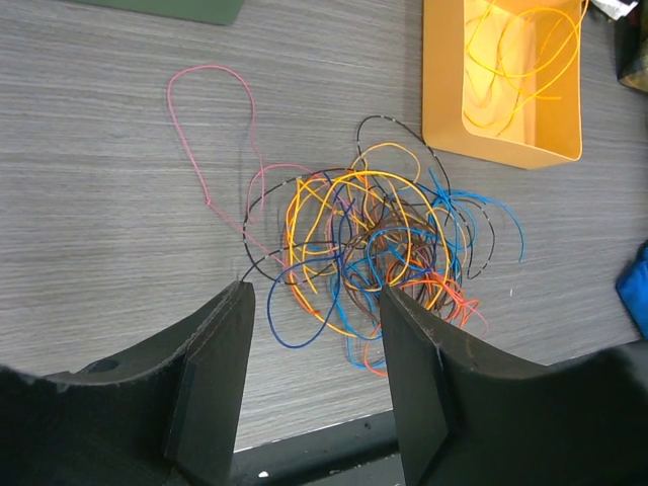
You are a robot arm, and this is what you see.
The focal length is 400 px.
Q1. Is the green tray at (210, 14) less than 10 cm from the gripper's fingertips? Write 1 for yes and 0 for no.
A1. 0

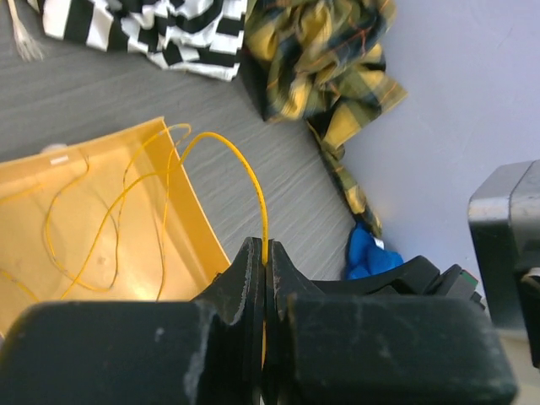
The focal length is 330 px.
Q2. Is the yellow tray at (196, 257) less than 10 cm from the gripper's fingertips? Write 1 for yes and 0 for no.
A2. 0

